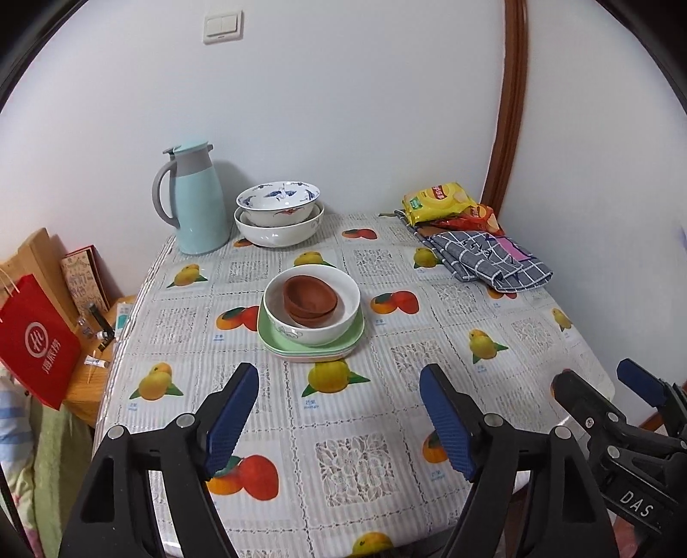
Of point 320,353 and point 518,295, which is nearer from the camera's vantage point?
point 320,353

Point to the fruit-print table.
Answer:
[387, 429]

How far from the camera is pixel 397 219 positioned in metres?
0.687

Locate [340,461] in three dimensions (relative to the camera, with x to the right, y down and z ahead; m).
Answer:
(0.001, 0.175, 0.246)

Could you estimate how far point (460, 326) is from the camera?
405 millimetres

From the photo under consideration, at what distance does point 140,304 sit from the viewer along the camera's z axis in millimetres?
392

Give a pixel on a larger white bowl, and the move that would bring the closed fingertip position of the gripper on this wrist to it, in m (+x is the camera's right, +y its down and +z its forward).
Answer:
(279, 234), offset (-0.112, -0.156, 0.352)

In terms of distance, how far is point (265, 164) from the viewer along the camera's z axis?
56.4cm

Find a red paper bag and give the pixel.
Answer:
(37,339)

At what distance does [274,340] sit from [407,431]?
0.670 ft

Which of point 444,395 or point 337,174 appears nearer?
point 444,395

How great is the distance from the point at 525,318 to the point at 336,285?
1.212ft

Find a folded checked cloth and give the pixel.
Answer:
(490, 258)

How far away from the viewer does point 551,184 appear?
1.660 feet

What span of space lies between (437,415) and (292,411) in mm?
229

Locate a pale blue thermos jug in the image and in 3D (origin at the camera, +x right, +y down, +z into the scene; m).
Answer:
(200, 202), at (-0.280, -0.194, 0.455)

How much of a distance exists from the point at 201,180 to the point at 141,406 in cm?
41.7

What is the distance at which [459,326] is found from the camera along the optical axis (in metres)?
0.403

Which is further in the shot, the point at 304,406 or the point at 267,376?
the point at 267,376

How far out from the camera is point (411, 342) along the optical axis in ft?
1.232

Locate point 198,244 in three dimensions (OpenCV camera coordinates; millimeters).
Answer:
(-304, -116, 505)

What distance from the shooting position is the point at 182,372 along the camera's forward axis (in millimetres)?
308

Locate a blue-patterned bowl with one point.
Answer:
(279, 202)
